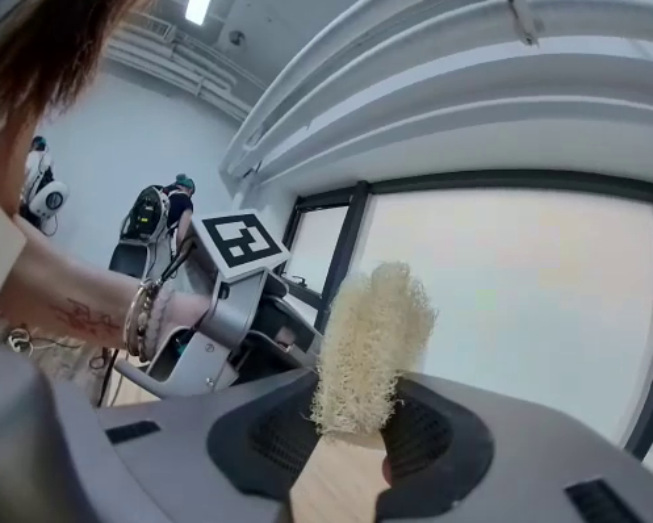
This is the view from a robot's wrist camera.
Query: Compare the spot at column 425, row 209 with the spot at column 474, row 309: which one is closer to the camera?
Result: the spot at column 474, row 309
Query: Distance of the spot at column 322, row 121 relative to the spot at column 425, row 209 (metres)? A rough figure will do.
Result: 0.81 m
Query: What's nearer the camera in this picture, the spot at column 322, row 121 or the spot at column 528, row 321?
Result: the spot at column 528, row 321
